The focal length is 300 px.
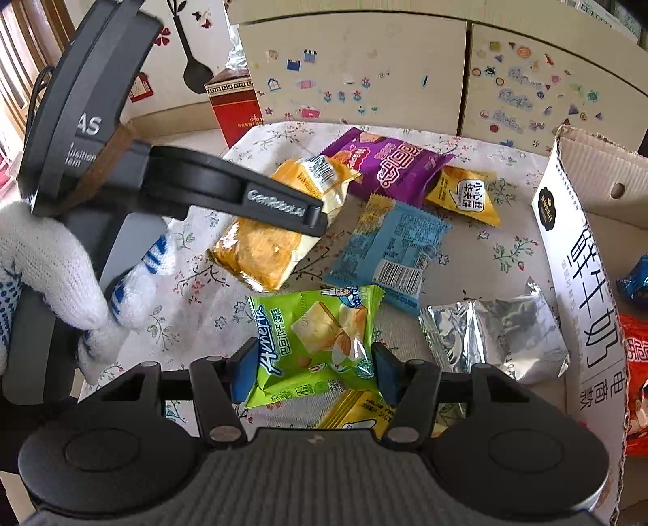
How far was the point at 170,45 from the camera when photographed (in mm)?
706

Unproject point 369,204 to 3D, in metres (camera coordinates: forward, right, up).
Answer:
(0.228, 0.042, 0.056)

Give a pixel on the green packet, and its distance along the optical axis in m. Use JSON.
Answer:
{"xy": [314, 344], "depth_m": 0.124}

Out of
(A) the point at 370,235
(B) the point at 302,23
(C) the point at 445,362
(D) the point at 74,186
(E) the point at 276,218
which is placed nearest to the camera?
(D) the point at 74,186

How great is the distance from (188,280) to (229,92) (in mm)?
497

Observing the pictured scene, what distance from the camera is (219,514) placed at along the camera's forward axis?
0.035 metres

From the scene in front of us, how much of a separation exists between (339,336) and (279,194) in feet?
0.209

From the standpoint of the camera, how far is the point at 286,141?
33.7 cm

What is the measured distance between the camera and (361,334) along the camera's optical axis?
12.4 cm

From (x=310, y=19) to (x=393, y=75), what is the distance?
114 millimetres

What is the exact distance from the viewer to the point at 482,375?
78 mm

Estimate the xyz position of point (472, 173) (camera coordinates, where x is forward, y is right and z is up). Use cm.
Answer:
(23.4, 14.2, 9.3)

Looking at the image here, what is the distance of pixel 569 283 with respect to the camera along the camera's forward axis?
15.4 cm

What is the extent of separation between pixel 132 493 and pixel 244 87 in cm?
65.2

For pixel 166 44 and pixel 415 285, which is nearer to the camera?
pixel 415 285

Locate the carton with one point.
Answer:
(583,259)

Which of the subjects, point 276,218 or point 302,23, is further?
point 302,23

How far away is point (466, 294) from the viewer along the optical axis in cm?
19.2

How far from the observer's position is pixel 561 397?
13.5 centimetres
